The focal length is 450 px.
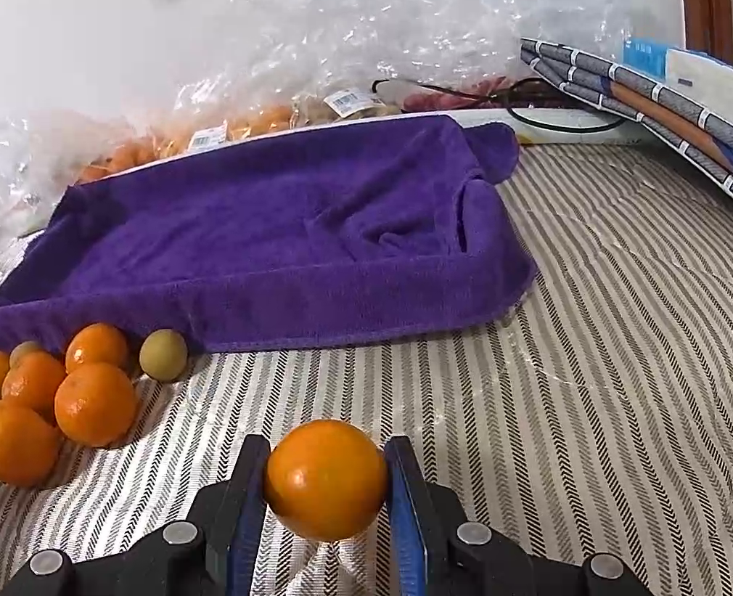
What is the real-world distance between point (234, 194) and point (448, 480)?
0.29 meters

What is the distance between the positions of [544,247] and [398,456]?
17.6 cm

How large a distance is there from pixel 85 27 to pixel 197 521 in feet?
2.07

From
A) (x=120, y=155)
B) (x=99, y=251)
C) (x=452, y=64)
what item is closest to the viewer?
(x=99, y=251)

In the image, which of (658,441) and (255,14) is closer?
(658,441)

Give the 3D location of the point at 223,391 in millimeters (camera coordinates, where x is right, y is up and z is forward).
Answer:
(-64, -41, 189)

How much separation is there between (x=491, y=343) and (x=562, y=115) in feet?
0.85

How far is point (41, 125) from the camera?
0.35 m

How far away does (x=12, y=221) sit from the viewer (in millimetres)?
342

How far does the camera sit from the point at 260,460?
0.10m

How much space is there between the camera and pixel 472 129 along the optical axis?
1.082ft

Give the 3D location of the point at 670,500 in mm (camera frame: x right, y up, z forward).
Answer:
(105, -65, 114)

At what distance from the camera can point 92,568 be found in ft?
0.19

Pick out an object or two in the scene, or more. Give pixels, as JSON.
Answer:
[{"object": "black cable", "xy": [558, 110]}, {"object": "folded grey checked cloth", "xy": [703, 139]}]

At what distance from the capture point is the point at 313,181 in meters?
0.33

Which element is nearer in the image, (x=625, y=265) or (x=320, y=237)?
(x=625, y=265)

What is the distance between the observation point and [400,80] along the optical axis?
1.294ft

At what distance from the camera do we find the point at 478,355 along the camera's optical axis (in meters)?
0.18
